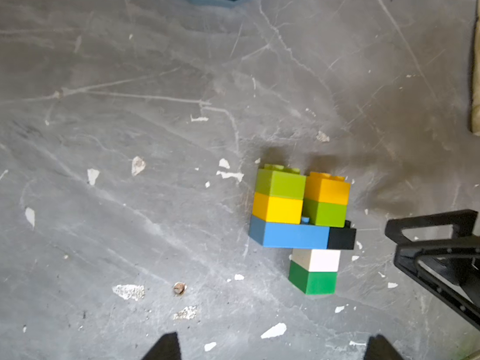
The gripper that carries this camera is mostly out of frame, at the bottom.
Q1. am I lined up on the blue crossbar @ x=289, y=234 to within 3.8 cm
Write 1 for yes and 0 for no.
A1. 0

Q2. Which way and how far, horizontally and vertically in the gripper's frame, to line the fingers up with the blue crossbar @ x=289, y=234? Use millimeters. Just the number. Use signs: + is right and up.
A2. 18, -52

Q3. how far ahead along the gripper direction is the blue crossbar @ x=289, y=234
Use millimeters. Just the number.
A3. 137

